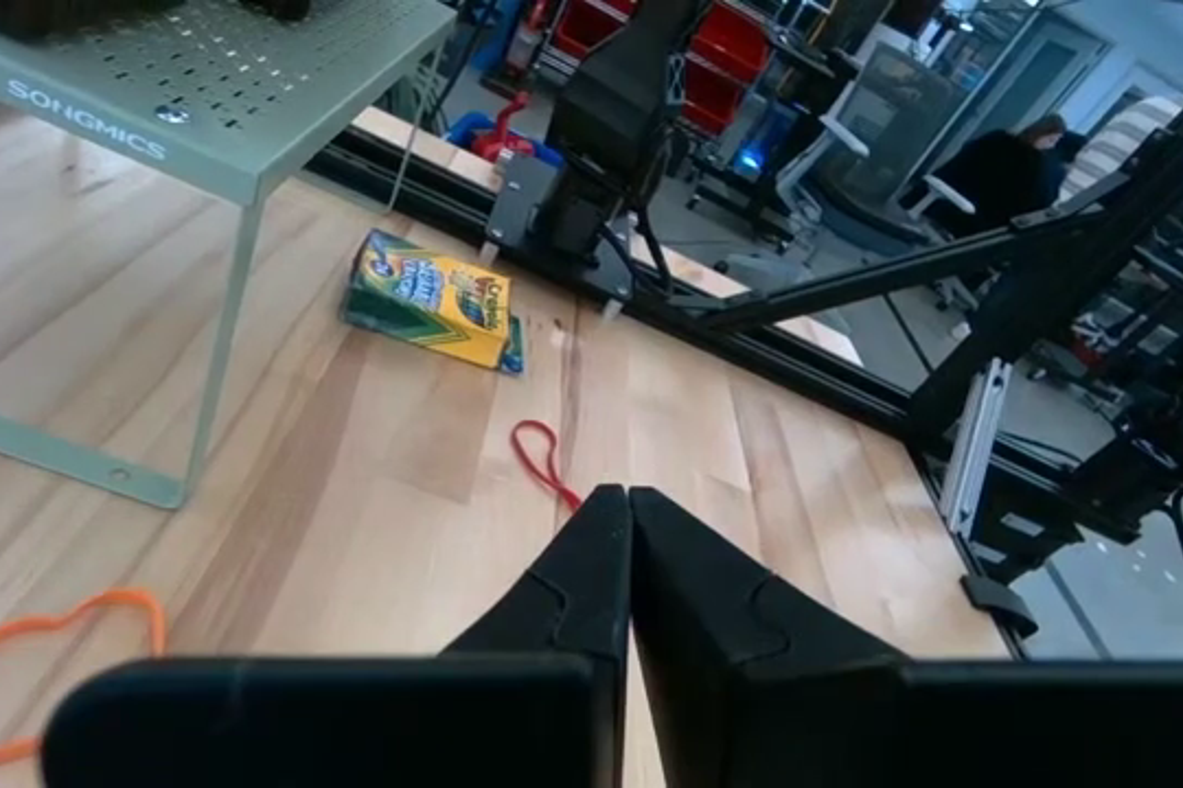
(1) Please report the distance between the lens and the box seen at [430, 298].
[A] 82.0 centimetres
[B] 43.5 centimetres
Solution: [B]
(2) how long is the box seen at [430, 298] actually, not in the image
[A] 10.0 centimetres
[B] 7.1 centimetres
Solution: [A]
